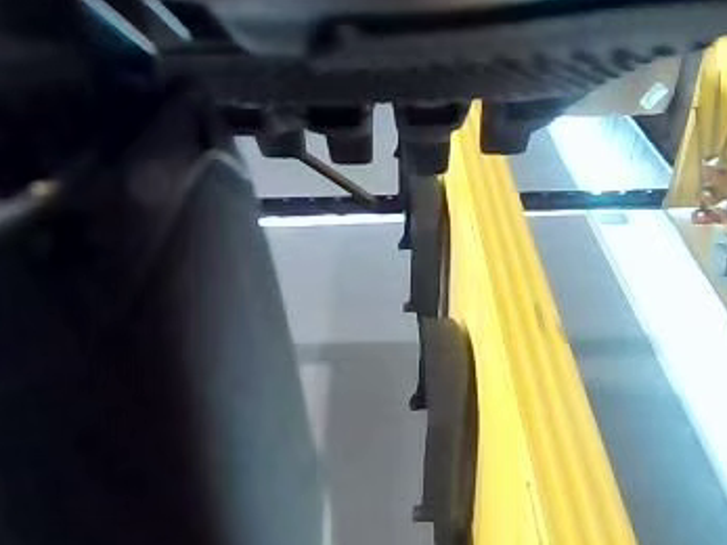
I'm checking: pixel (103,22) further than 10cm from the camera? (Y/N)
N
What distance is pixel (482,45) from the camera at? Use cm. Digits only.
6.6
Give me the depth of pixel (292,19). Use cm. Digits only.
6.0
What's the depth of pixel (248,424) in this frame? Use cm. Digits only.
6.6
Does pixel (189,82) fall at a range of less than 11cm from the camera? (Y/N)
Y
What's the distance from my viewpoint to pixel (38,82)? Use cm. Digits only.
5.3
